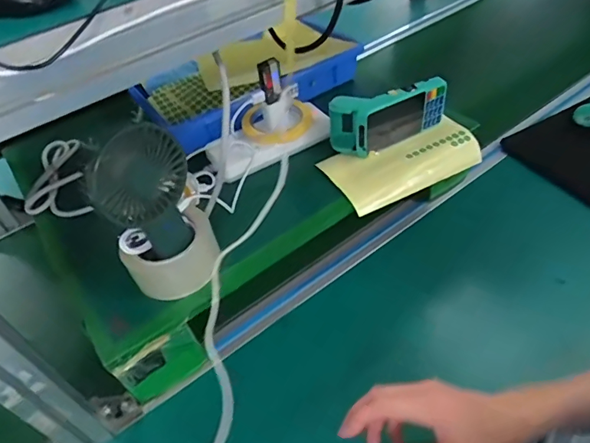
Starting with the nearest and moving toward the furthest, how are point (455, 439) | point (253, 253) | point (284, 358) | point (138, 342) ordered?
1. point (455, 439)
2. point (138, 342)
3. point (253, 253)
4. point (284, 358)

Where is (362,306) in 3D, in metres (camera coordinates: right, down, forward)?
(0.104, 0.131, 0.699)

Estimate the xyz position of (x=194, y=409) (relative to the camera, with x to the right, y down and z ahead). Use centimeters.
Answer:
(-11.9, 22.4, 54.2)

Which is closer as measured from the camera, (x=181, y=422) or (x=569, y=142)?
(x=181, y=422)

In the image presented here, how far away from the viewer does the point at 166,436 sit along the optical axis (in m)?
0.537

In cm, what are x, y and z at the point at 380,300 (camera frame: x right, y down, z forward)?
(13.5, 12.5, 71.6)

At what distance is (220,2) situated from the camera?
1.168 feet

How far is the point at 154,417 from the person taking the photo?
1.797ft

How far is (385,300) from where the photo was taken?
0.721m

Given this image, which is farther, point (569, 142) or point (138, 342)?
point (569, 142)

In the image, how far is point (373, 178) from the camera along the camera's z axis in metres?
0.613

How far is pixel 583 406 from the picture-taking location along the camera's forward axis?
41.6 centimetres

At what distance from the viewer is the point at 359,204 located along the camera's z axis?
23.35 inches

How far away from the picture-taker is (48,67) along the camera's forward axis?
30.8 centimetres

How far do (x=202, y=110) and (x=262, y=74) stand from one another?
16.1cm

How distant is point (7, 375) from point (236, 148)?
0.374 meters

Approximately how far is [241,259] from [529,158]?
1.674 feet

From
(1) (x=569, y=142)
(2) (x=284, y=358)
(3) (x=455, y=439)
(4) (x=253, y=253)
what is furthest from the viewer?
(1) (x=569, y=142)

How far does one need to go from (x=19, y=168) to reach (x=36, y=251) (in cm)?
16.2

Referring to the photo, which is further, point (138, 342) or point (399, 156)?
point (399, 156)

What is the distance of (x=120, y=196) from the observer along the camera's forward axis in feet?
1.495

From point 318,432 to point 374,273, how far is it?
24.0 centimetres

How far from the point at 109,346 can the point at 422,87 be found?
509 mm
